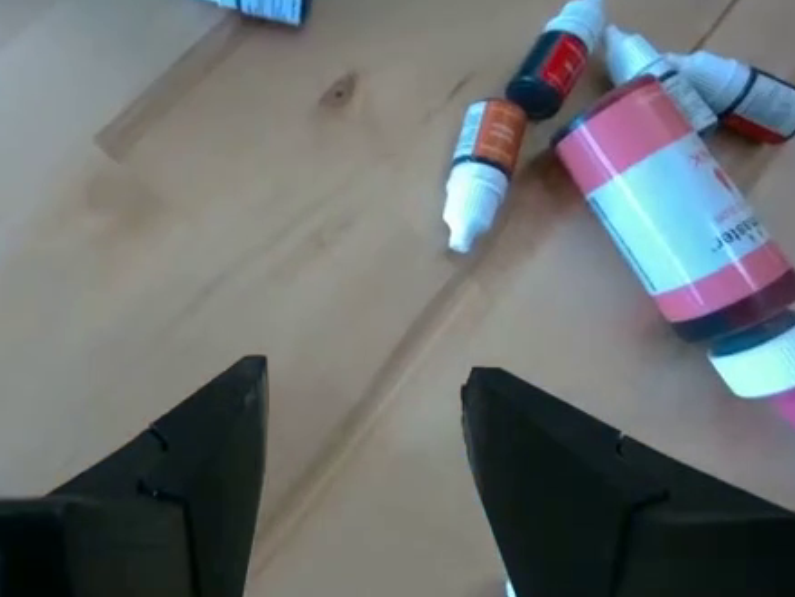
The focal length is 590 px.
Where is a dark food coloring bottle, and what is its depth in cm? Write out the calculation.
Location: (551, 67)
Endpoints: (537, 39), (582, 68)
Size in pixels = sqrt((582 - 537)^2 + (68 - 39)^2) = 54 px
Physical size: about 1.8 cm
Depth = focal length * physical size / size in pixels = 590 * 1.8 / 54 = 19.7 cm
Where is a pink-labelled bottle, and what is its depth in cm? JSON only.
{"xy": [723, 284], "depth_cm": 16.0}
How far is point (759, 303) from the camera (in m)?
0.16
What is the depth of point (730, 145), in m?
0.20
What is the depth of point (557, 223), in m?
0.19
